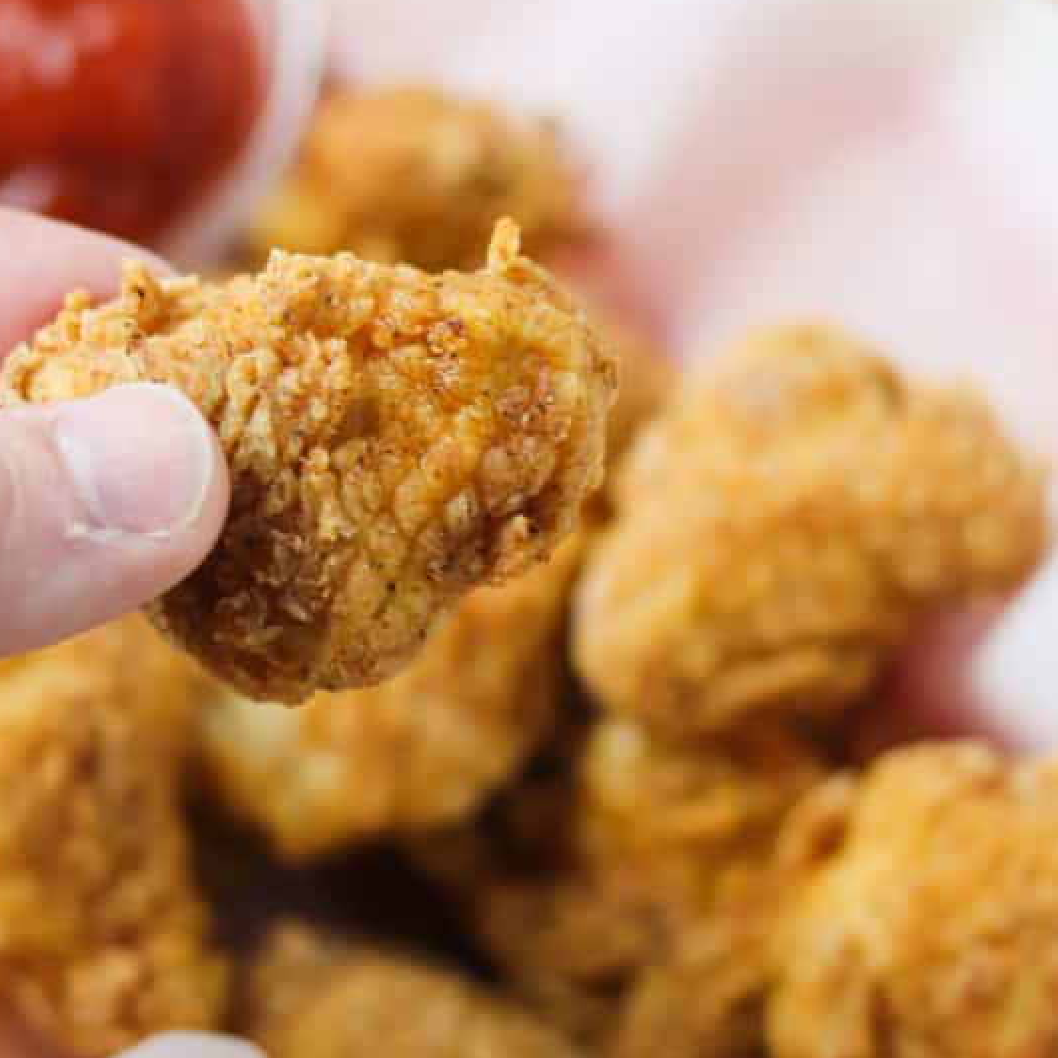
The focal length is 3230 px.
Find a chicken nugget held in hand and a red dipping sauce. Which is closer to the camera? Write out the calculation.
Chicken nugget held in hand: pixel (349, 445), depth ≈ 25.2 cm
Red dipping sauce: pixel (39, 57), depth ≈ 37.7 cm
Comparison: 25.2 < 37.7
Closer: chicken nugget held in hand
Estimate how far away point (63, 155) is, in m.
0.379
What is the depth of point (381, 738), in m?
0.343
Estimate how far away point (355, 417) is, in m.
0.253
